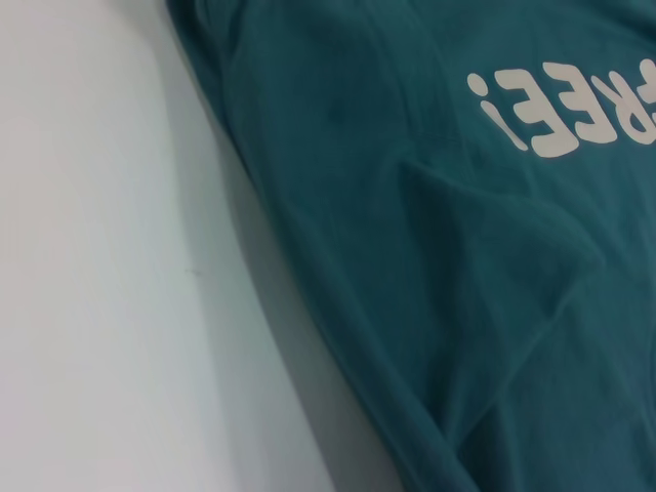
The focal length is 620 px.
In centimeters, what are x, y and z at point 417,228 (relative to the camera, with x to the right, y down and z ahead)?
(3.7, -0.9, 24.1)

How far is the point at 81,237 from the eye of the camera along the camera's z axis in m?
0.196

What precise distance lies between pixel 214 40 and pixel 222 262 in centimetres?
9.0

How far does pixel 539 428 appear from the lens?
0.744 feet

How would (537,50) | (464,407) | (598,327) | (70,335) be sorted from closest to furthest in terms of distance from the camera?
(70,335) < (464,407) < (598,327) < (537,50)

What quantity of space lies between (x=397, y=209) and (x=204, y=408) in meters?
0.106

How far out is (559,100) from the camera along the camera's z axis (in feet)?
1.115

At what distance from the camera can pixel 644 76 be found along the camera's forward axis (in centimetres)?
39.3

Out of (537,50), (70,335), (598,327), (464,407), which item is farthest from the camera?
(537,50)

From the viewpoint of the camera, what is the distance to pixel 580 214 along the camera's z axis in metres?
0.300

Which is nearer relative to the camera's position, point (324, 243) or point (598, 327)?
point (324, 243)

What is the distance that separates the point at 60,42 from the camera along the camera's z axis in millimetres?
225

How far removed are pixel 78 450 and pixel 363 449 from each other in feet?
0.285

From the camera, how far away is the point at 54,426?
0.170 m

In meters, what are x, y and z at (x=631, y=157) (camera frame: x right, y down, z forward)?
(0.171, -0.051, 0.347)

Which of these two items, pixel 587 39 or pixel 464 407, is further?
pixel 587 39

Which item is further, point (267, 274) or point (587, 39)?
point (587, 39)

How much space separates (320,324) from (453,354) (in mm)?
49

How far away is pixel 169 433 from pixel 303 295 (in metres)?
0.061

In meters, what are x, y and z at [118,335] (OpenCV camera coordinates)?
(-0.061, 0.026, 0.188)

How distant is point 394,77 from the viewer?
0.257 metres

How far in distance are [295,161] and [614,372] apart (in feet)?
0.516

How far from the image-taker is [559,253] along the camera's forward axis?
24.2 centimetres
